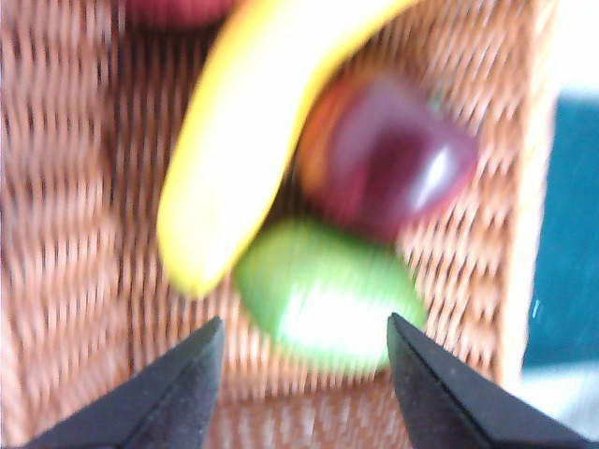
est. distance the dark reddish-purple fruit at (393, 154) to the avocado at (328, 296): 0.058 meters
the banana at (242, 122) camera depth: 0.139 meters
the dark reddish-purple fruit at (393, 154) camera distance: 0.141 meters
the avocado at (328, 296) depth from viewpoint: 0.161 meters
